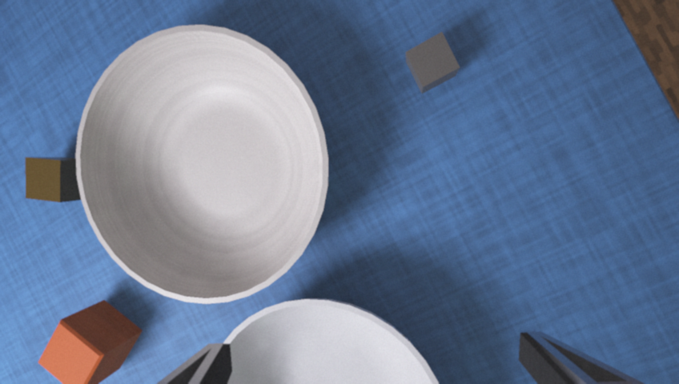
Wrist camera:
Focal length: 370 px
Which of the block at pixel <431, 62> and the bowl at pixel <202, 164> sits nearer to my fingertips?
block
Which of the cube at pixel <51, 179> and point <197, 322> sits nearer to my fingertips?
point <197, 322>
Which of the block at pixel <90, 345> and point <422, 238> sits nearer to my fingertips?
point <422, 238>
